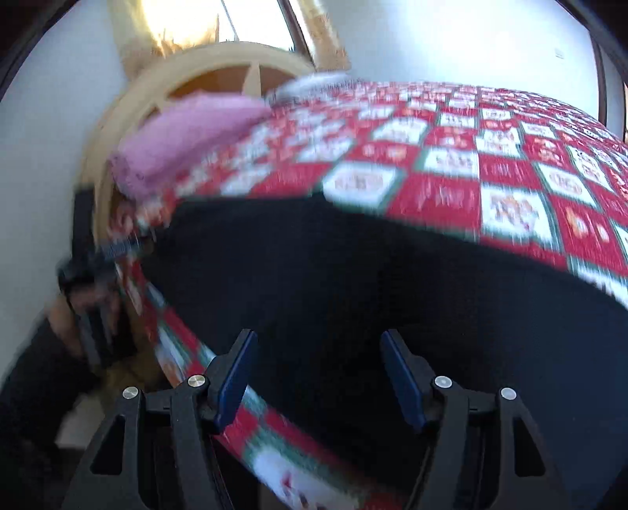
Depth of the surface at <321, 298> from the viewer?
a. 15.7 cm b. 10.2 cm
a.
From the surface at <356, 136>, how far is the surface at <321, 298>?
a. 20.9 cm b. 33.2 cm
b.
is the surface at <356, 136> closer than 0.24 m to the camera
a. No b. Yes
a.
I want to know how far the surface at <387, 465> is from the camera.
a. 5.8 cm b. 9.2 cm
b.
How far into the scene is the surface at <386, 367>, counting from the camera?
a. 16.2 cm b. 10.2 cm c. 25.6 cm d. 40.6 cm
b.
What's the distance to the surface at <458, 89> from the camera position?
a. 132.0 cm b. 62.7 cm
b.
